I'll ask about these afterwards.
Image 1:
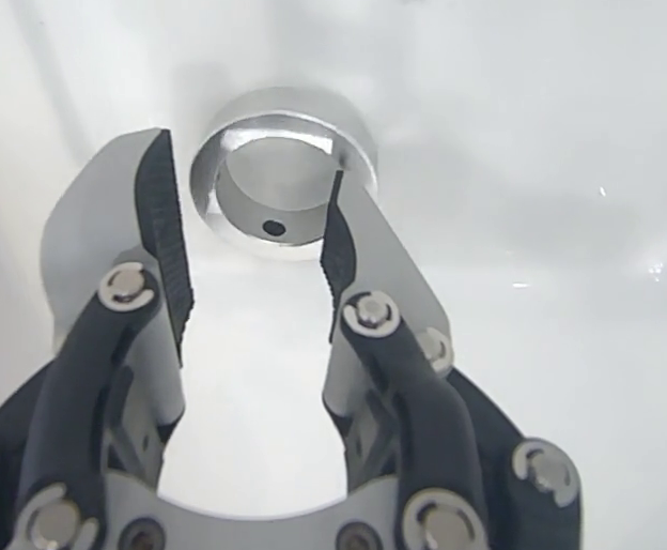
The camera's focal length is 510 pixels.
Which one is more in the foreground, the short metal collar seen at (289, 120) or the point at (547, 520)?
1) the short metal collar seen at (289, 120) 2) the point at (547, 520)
2
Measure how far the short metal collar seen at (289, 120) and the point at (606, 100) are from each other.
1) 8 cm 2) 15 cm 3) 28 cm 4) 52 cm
1
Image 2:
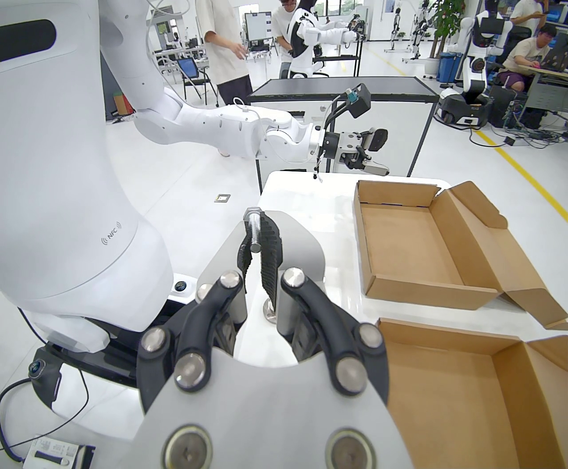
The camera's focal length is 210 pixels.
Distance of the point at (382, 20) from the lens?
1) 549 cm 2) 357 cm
2
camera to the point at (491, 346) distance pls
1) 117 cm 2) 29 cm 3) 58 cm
2
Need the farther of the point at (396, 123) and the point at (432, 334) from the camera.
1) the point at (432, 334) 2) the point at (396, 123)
2
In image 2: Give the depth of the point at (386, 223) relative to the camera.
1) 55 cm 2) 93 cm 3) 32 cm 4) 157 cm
1
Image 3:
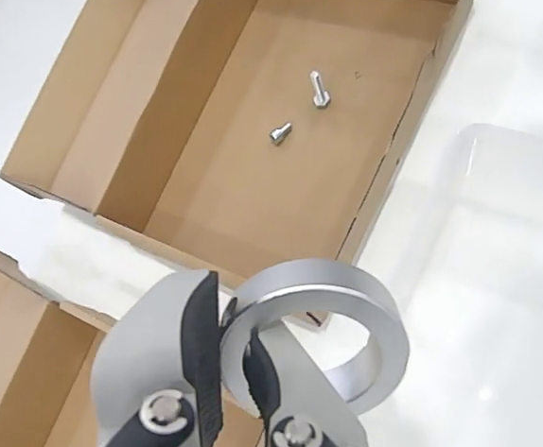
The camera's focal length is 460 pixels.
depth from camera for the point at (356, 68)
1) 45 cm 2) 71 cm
1
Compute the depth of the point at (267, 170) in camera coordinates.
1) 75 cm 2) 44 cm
2
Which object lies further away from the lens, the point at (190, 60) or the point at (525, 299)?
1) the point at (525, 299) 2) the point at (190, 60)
2
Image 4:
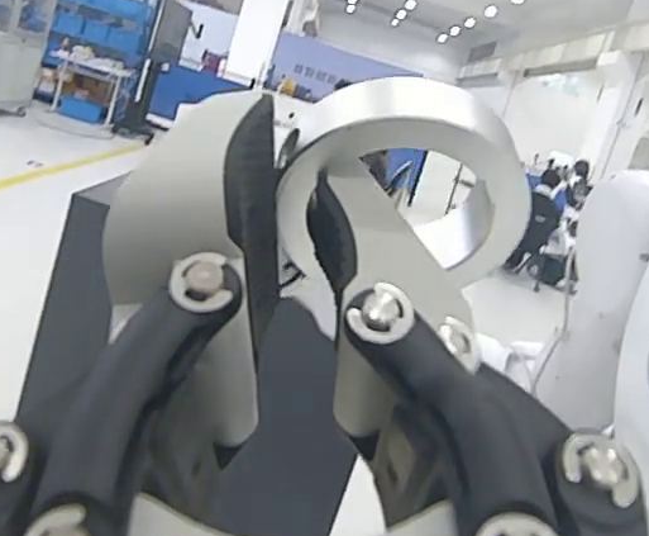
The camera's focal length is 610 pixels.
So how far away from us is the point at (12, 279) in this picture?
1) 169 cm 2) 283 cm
2
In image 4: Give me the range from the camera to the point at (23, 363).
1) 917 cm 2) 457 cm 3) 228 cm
3
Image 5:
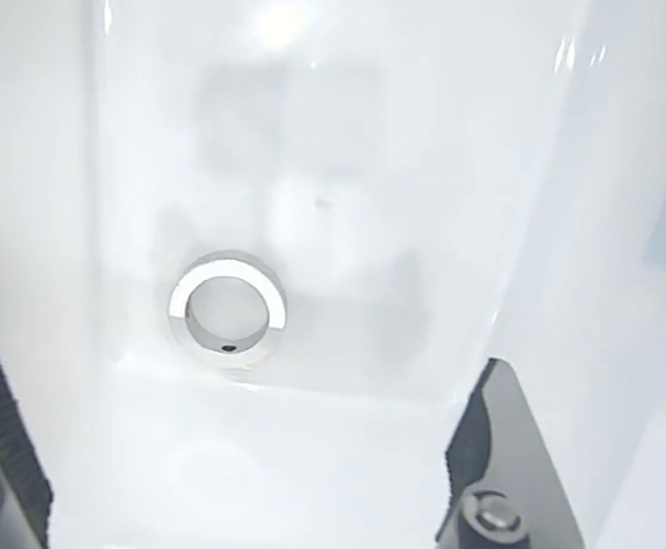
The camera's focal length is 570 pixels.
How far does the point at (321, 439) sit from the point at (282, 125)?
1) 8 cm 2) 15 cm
2
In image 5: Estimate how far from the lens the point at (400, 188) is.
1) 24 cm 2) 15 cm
1
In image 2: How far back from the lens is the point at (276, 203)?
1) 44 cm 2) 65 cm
2
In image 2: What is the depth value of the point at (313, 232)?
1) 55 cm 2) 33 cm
1
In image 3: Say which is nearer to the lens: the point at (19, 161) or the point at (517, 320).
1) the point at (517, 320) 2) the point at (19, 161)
1
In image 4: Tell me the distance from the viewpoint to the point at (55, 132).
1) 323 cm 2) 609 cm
2
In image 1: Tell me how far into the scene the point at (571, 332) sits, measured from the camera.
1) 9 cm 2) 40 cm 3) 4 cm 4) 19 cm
4
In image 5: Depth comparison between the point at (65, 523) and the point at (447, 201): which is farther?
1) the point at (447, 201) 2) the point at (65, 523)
2
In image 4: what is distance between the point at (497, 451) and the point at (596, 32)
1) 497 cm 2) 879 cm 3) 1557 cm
2
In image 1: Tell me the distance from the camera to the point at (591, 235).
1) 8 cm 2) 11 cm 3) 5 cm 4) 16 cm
4
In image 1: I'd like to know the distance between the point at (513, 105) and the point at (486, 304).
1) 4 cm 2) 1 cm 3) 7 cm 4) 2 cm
3
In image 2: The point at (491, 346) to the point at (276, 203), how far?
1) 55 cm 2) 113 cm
1
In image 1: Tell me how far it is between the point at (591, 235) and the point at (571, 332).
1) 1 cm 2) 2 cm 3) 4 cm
3
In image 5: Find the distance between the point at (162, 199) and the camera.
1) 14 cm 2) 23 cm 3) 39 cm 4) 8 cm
2
